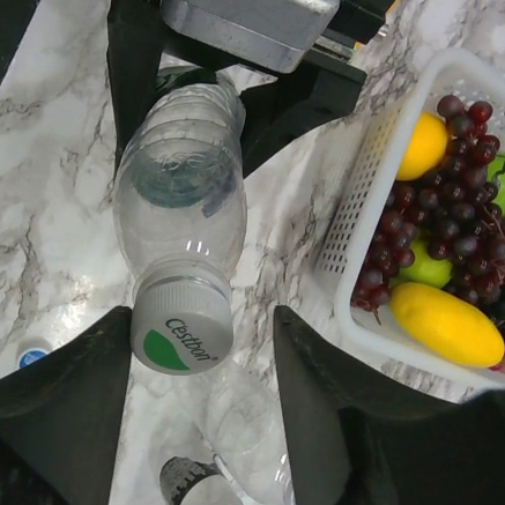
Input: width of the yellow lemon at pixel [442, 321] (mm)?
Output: approximately 52 mm
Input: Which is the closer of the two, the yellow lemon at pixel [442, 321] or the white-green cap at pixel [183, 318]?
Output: the white-green cap
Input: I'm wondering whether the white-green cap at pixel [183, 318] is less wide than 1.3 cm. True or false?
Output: false
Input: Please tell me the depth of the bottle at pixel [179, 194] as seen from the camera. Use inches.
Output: approximately 6.4 in
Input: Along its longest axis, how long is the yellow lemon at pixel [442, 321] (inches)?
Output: approximately 4.6 in
